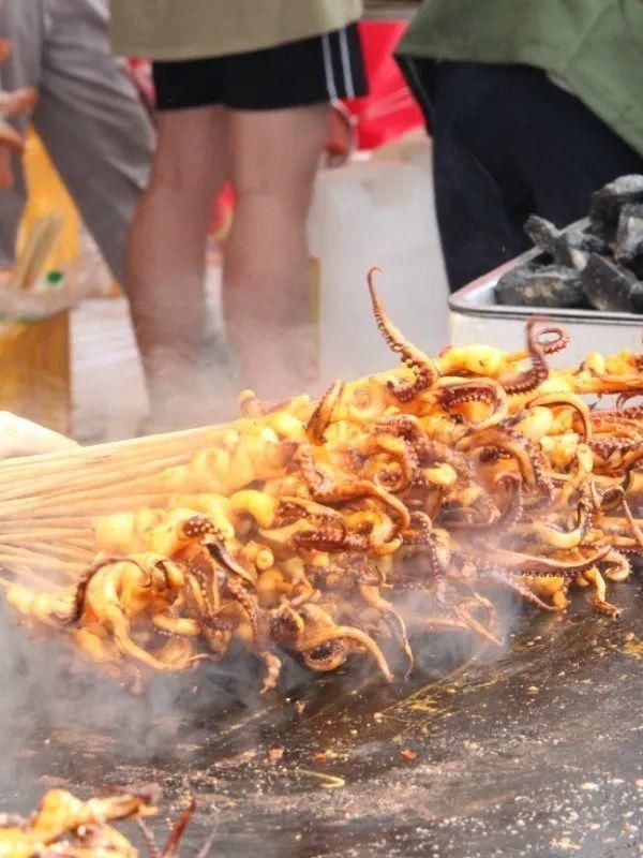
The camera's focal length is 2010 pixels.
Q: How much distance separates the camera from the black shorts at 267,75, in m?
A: 3.480 m
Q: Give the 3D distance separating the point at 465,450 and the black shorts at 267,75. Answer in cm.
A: 148.6 cm
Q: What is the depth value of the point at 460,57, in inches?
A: 132.1 in
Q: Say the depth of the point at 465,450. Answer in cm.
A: 216.0 cm
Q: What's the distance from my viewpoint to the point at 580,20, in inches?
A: 125.8 in
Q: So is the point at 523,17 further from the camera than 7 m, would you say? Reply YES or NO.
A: NO
